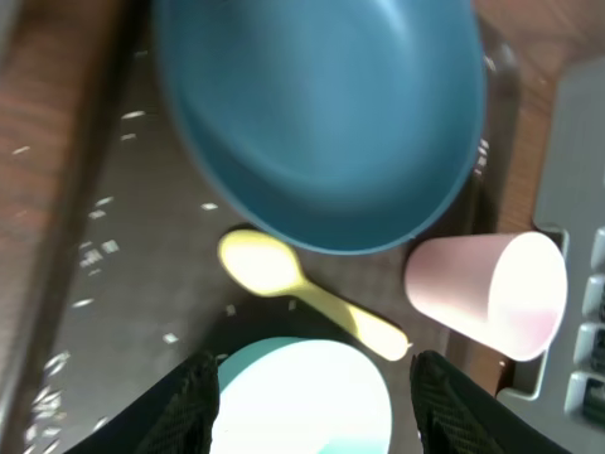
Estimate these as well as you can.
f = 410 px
Quick one: is the yellow spoon at pixel (260,260) right or left of the gripper in the frame? Left
With a reach of 0.3 metres from the fingertips, would the gripper be able to touch the blue bowl at pixel (324,90) without moving the arm? Return a boolean. True
With a forward move of 0.3 metres, do the fingertips end up beyond where they'd be level with the yellow spoon at pixel (260,260)? Return a boolean. True
Vertically in the frame, which direction is the blue bowl at pixel (324,90) from the yellow spoon at pixel (260,260): down or up? Up
